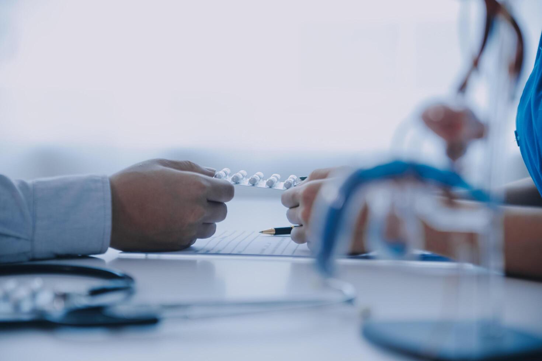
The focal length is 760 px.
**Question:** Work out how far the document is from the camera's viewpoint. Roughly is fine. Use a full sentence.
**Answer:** Along the camera's viewing axis, the document is 63 cm out.

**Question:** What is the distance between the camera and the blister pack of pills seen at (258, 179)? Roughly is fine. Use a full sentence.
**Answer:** The estimated depth of the blister pack of pills seen at (258, 179) from the camera is 66 cm.

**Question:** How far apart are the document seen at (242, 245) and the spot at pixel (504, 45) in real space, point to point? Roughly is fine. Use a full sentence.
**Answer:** As the crow flies, the document seen at (242, 245) to the spot at pixel (504, 45) is 32 cm.

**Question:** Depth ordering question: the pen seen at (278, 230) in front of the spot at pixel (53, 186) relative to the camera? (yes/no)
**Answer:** No

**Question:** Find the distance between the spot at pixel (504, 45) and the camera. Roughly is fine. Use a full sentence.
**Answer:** From the lens, the spot at pixel (504, 45) is about 37 cm away.

